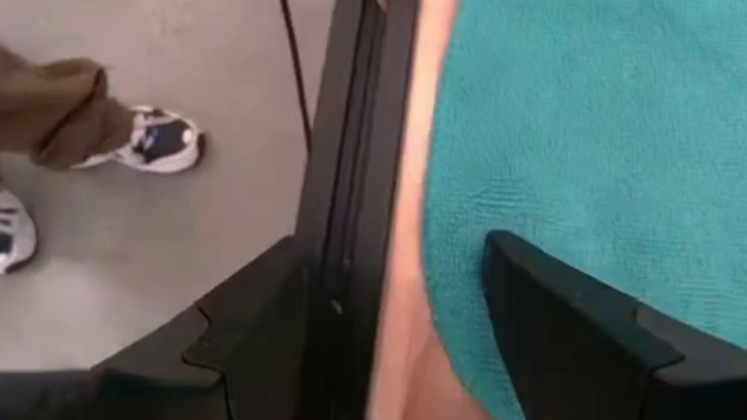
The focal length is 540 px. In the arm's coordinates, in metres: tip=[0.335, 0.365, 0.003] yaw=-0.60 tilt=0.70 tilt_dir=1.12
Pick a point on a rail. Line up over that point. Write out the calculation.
Rail: at (349, 82)
Spot straight below the gripper: (407, 262)
Offset right in the picture ≈ -0.012 m
Offset up in the picture ≈ 0.041 m
Picture right, in the arm's axes = (cos(yaw), sin(yaw)) = (cos(-0.60), sin(-0.60)) = (0.825, -0.565)
Picture up, in the arm's axes = (-sin(yaw), cos(yaw)) = (0.565, 0.825)
Move = offset right * picture right + offset up * picture up = -0.012 * (0.825, -0.565) + 0.041 * (0.565, 0.825) = (0.013, 0.041) m
Goal = tip + move = (0.335, 0.365) + (0.013, 0.041) = (0.348, 0.406) m
Length of the move = sqrt(0.013^2 + 0.041^2) = 0.043 m
Lined up already (within 0.02 m)? 0.043 >= 0.02, so no
